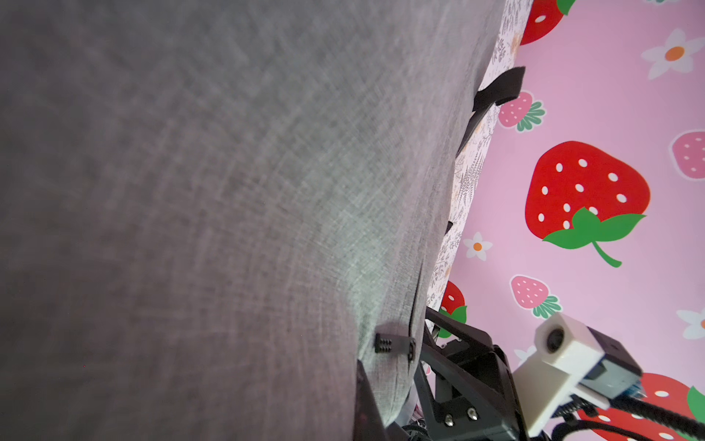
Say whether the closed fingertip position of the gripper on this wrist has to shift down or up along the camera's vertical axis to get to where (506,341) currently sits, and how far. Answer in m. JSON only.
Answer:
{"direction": "down", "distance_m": 0.195}

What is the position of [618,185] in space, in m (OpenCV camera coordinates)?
(0.484, -0.071, 0.434)

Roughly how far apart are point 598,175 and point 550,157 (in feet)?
0.258

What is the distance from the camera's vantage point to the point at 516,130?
522 mm

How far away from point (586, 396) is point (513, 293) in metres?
0.460

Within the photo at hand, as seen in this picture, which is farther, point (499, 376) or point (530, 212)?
point (530, 212)

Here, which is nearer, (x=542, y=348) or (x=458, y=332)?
(x=542, y=348)

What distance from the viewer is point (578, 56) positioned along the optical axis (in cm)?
45.5

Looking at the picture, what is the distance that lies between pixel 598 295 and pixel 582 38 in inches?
17.52

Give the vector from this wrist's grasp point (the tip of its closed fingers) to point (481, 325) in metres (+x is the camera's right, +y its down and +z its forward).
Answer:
(0.335, 0.173, 0.503)

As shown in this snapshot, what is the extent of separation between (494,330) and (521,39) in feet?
1.860

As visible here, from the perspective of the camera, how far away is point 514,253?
543 millimetres

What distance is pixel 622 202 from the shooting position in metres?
0.432

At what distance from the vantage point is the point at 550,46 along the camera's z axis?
1.563 feet

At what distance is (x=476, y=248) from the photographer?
1.942 feet

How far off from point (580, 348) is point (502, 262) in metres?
0.458

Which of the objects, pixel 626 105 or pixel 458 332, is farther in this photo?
pixel 626 105

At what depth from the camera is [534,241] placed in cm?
51.9

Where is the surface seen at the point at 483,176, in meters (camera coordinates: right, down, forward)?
(0.321, -0.109, 0.566)

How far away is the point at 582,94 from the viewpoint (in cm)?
45.5

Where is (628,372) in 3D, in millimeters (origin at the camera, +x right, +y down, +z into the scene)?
(169, 80, 146)

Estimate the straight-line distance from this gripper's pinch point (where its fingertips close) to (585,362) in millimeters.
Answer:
163

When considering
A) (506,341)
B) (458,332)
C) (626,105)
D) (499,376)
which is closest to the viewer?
(499,376)

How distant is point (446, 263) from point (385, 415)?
0.439 metres

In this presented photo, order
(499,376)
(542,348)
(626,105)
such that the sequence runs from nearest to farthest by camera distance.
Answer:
1. (542,348)
2. (499,376)
3. (626,105)

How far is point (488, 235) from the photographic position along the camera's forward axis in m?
0.573
